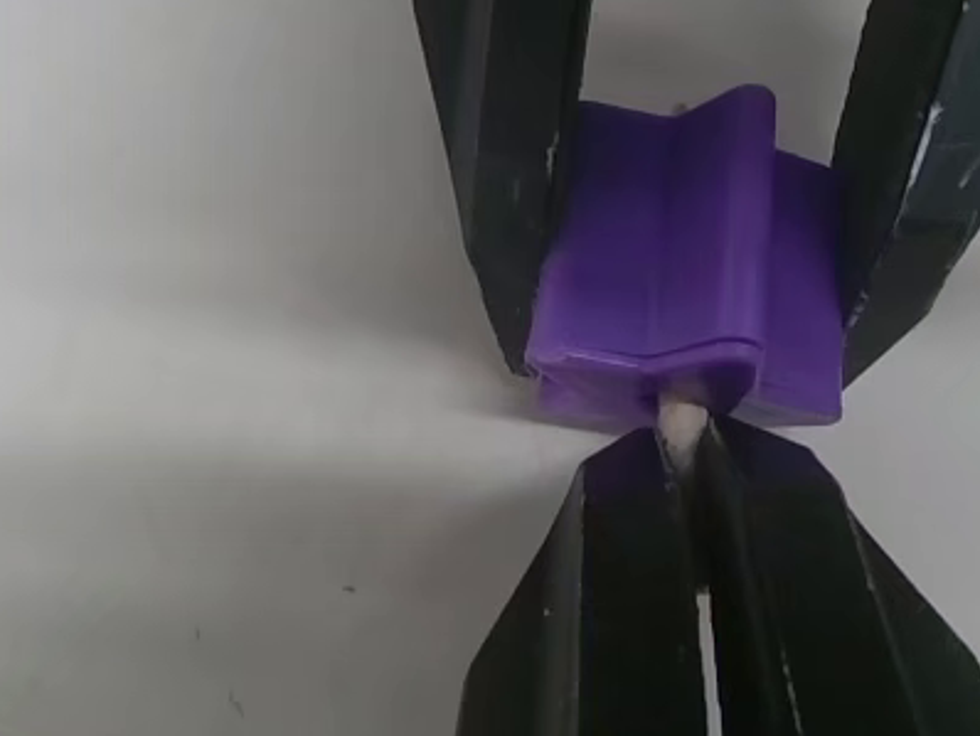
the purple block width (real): 2.9 cm.
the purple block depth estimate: 8.9 cm.
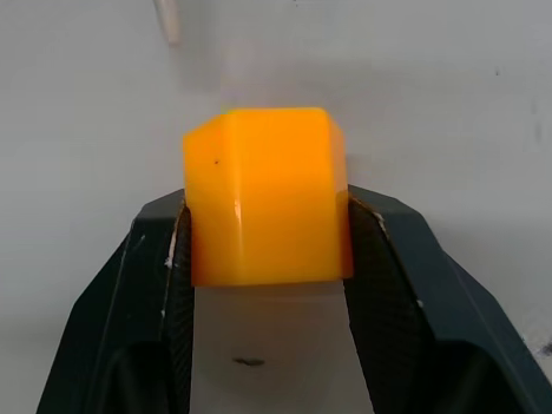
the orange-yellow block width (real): 3.0 cm.
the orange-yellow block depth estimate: 7.8 cm.
